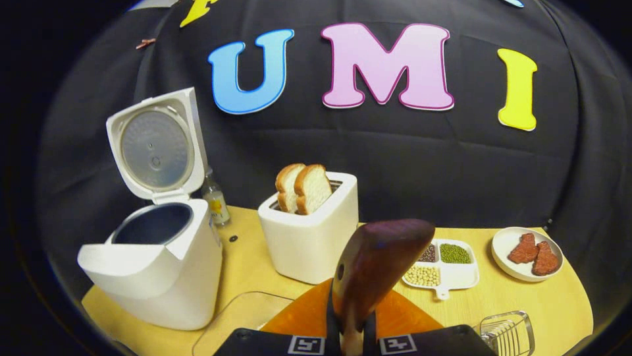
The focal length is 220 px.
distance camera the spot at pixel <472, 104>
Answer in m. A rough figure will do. Roughly 0.44 m.
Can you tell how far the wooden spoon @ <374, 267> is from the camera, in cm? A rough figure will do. Roughly 6 cm.
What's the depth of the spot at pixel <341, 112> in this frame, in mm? Roughly 550 mm.
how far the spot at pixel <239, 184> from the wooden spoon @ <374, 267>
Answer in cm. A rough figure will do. Roughly 71 cm.
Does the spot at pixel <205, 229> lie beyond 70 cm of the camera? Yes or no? No.
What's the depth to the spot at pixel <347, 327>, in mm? Roughly 80 mm.
